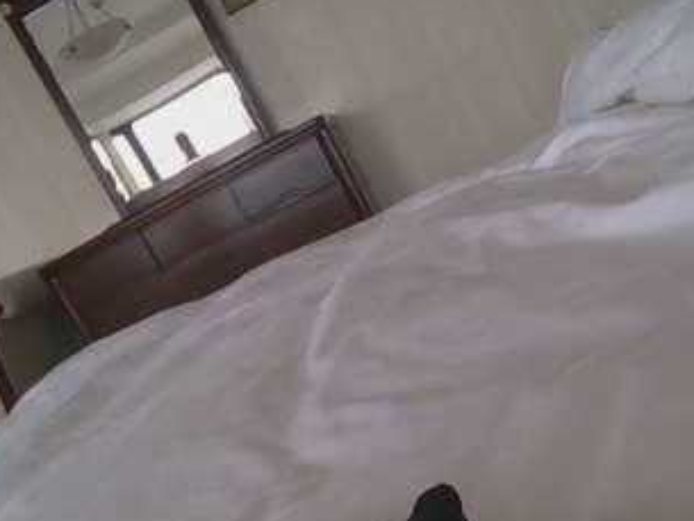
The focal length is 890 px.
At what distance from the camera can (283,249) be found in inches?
125.48

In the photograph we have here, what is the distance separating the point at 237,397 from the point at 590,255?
28.4cm

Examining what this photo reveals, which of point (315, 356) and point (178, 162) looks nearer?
point (315, 356)

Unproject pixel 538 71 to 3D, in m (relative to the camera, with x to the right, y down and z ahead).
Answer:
(0.741, -0.722, 3.499)

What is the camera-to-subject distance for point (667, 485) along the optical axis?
266 millimetres

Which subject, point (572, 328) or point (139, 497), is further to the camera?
point (139, 497)

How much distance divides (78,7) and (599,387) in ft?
11.47

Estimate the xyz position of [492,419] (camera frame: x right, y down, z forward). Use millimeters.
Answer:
(70, 76, 417)

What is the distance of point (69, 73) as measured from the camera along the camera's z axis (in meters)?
3.57

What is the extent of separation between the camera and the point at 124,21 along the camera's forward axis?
138.87 inches

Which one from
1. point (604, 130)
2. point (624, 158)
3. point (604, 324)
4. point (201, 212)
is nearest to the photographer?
point (604, 324)

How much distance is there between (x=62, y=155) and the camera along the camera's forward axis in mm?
3672

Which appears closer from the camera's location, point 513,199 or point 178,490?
point 178,490

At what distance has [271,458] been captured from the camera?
21.31 inches

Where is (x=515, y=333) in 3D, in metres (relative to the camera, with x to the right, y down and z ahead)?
(0.100, 0.044, 0.525)

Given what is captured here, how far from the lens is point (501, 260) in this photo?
2.291 feet

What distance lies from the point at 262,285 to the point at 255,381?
0.61 metres

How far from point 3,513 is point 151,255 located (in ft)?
8.39

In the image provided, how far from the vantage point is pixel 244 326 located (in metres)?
1.04

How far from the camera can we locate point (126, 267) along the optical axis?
126.99 inches

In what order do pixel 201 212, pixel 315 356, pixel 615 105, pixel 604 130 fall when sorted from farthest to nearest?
pixel 201 212, pixel 615 105, pixel 604 130, pixel 315 356

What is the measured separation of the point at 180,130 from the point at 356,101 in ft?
2.26

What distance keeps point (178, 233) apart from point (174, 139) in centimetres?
54.3
